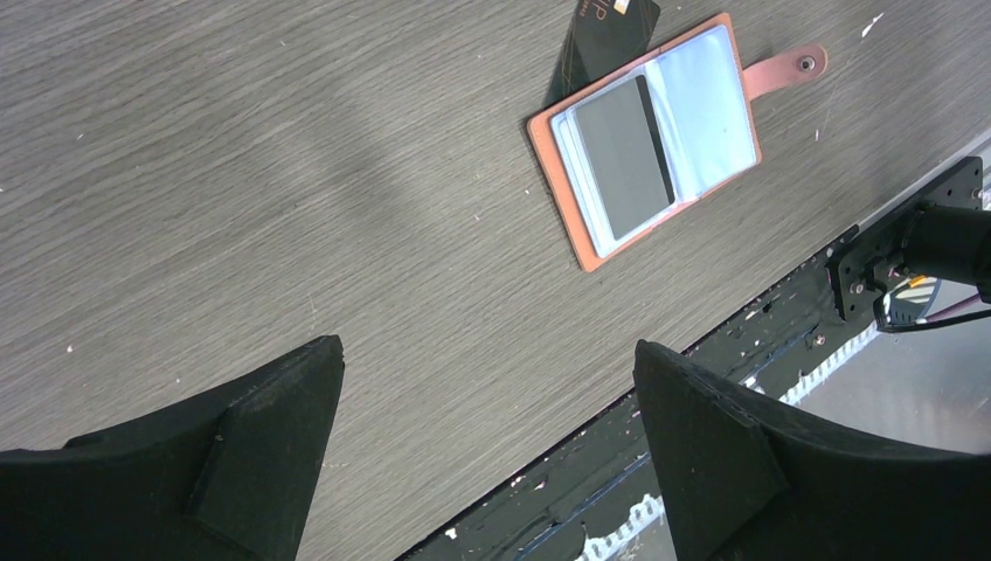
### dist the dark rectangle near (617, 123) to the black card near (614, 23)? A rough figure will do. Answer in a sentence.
Between the dark rectangle near (617, 123) and the black card near (614, 23), the distance is 56 millimetres.

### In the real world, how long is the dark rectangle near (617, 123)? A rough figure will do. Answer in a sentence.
The length of the dark rectangle near (617, 123) is about 85 millimetres.

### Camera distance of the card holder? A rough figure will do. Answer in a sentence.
The distance between the lens and the card holder is 312 millimetres.

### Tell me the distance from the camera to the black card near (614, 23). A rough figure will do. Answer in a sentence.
Along the camera's viewing axis, the black card near (614, 23) is 293 millimetres out.

